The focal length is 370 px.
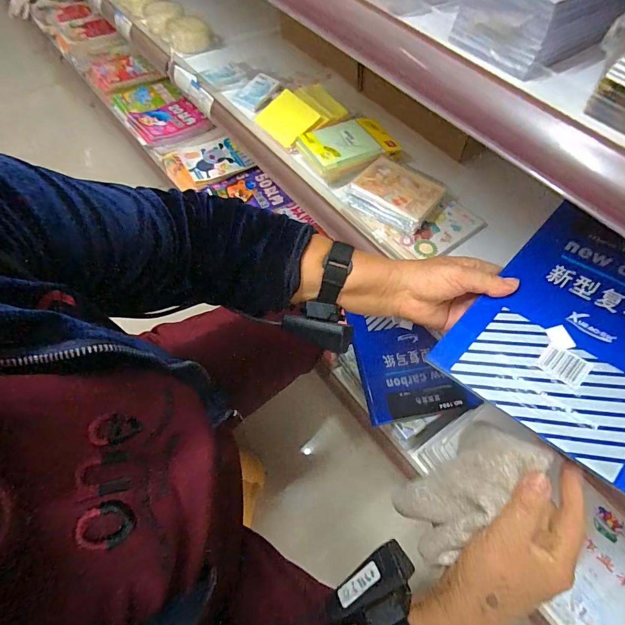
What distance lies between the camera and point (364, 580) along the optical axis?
0.273 m

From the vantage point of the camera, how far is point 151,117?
1.172 m

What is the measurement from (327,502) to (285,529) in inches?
4.08

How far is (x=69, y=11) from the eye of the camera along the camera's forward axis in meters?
1.645

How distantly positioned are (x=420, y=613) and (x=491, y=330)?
0.235 m

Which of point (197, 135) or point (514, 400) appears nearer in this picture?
point (514, 400)

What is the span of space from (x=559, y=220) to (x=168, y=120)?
1.127 meters

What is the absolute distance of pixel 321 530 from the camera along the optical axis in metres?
0.756

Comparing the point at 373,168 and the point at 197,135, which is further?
the point at 197,135

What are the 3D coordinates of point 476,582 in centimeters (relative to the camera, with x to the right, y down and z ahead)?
(11.6, 19.0, 24.6)

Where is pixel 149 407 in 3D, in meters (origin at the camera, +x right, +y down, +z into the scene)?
(-0.104, 0.062, 0.248)

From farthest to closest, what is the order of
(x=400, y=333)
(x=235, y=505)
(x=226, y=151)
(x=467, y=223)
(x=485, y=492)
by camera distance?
(x=226, y=151) > (x=400, y=333) > (x=467, y=223) > (x=235, y=505) > (x=485, y=492)

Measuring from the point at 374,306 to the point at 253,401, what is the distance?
321 millimetres

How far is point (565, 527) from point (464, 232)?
0.389 meters

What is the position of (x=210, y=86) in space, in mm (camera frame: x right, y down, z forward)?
(-189, -422, 747)

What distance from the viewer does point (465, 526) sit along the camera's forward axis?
0.274m

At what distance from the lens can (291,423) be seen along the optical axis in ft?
2.924

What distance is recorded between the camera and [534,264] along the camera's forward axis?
36.4 cm

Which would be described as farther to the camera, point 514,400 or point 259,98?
point 259,98

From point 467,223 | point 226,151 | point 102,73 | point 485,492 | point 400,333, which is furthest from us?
point 102,73

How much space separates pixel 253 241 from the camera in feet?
1.189

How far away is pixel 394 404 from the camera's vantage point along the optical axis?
61.8 centimetres

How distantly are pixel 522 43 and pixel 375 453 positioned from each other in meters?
0.737
